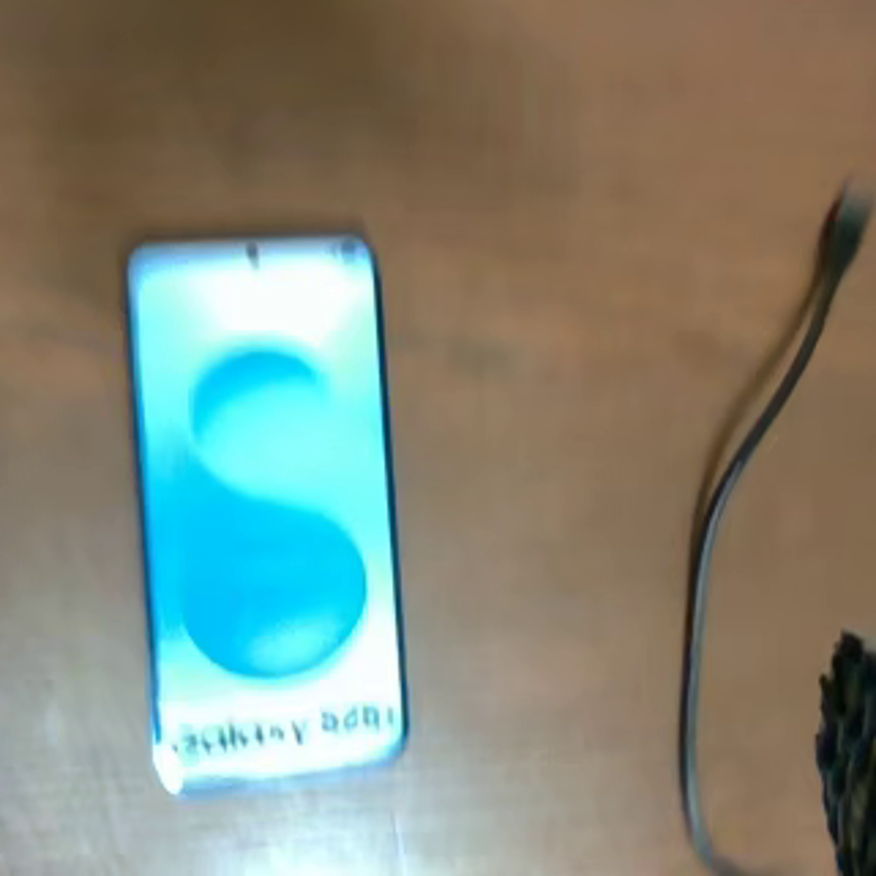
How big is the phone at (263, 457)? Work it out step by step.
Actual size ~ 16.1 cm
Edge pixels: (251, 240), (282, 777)
Size in the image = sqrt((282 - 251)**2 + (777 - 240)**2) = 538 px
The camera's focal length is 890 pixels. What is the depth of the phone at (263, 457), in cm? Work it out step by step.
Distance from the camera = focal length * actual size / size in the image = 890 * 16.1 / 538 = 26.6 cm
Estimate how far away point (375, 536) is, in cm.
27.0
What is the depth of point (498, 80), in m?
0.291
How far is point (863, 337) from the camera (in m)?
0.323
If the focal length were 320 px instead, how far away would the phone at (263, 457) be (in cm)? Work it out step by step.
Distance from the camera = focal length * actual size / size in the image = 320 * 16.1 / 538 = 9.6 cm
